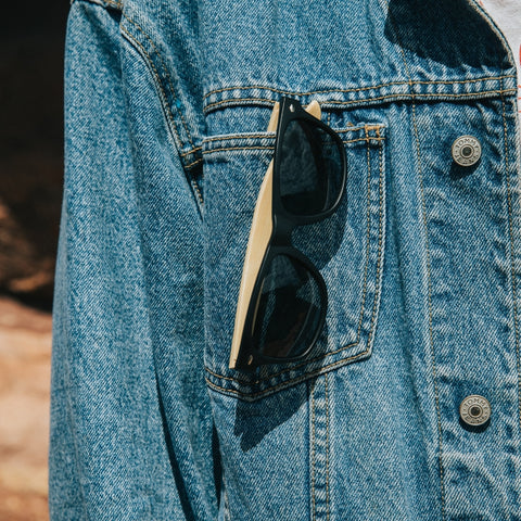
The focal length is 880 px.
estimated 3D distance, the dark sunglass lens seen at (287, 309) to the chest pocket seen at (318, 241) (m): 0.044
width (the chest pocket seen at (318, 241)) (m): 0.098
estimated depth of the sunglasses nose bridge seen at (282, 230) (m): 0.448
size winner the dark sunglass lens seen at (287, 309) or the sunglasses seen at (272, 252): sunglasses
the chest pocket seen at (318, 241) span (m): 0.150
